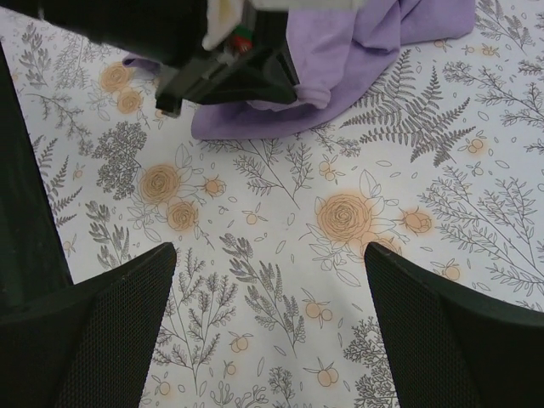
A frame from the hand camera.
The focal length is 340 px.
The spot at (473, 314) — depth?
[a] 15.3 centimetres [b] 3.4 centimetres [c] 7.2 centimetres [d] 32.4 centimetres
[c]
The spot at (172, 345) — depth?
[a] 26.4 centimetres [b] 12.9 centimetres
[a]
The spot at (15, 23) — depth?
[a] 84.7 centimetres [b] 10.5 centimetres [c] 21.0 centimetres [d] 42.2 centimetres
[d]
The spot at (109, 79) — depth?
[a] 7.5 centimetres [b] 36.4 centimetres [c] 12.7 centimetres [d] 21.5 centimetres
[b]
The spot at (524, 36) — depth?
[a] 17.0 centimetres [b] 29.2 centimetres
[b]
The spot at (495, 294) — depth?
[a] 44.4 centimetres [b] 12.4 centimetres [c] 23.5 centimetres
[c]
how far away is the spot at (109, 79) from the spot at (35, 339)
[a] 54.1 centimetres [b] 36.9 centimetres [c] 25.2 centimetres [d] 17.2 centimetres
[b]
